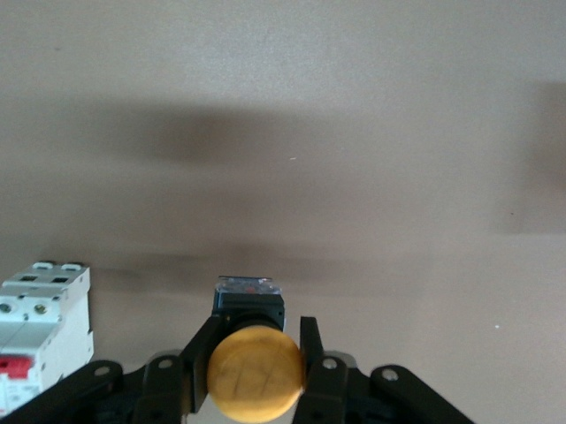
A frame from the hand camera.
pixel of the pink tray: not in the image
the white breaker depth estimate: 0.19 m
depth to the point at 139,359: 0.26 m
